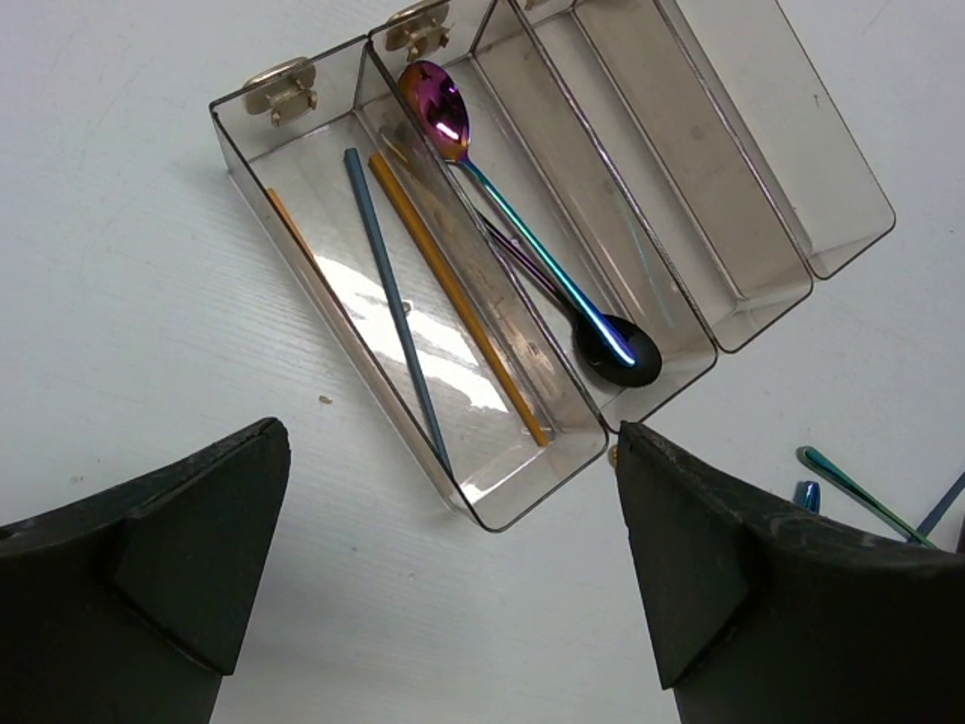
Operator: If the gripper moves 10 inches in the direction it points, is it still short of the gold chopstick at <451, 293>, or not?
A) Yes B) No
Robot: B)
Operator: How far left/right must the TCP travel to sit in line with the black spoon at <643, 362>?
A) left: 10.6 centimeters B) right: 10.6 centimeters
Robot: B)
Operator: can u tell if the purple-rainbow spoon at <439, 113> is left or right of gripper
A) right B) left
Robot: B)
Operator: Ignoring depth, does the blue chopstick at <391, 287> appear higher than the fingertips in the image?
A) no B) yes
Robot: B)
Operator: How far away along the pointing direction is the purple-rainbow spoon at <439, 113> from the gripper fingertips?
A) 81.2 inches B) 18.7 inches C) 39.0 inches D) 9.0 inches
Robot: D)
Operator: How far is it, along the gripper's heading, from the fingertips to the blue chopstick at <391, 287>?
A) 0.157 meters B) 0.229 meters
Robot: A)
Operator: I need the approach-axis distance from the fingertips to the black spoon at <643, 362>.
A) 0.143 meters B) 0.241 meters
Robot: A)
